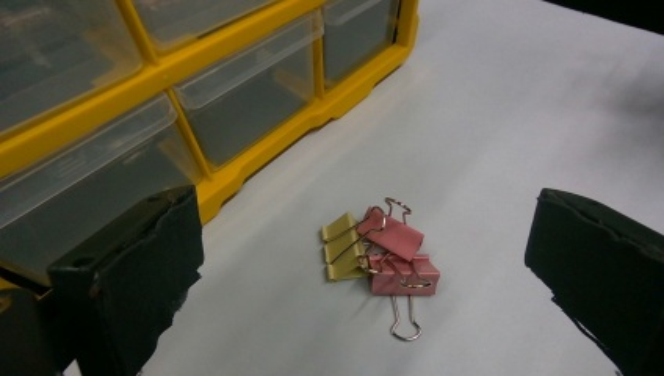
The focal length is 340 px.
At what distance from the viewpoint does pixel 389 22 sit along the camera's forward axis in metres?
0.33

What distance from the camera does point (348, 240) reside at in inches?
8.93

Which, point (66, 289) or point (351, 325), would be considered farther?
point (351, 325)

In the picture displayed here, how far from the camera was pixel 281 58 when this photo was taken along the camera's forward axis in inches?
8.77

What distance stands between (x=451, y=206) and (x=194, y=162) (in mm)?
193

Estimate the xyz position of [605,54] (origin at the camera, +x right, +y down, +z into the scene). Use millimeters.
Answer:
(313, -154, 386)

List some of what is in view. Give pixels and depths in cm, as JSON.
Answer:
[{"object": "matt white sheet", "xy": [503, 118], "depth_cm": 32.5}, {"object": "organizer", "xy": [259, 102], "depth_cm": 25.0}]

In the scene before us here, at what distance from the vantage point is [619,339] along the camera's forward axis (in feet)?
0.23

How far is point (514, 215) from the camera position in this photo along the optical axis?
10.20 inches

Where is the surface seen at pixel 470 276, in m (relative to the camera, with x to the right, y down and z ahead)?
(0.094, 0.060, 0.230)

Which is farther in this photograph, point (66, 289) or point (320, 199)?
point (320, 199)

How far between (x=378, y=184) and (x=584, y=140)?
198 mm

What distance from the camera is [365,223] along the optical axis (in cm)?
23.2

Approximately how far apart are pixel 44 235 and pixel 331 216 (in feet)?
0.57

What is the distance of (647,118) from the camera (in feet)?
1.06

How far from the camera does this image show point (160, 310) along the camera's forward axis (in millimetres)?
73

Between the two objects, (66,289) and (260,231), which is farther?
(260,231)

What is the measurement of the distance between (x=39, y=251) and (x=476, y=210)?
0.927 ft
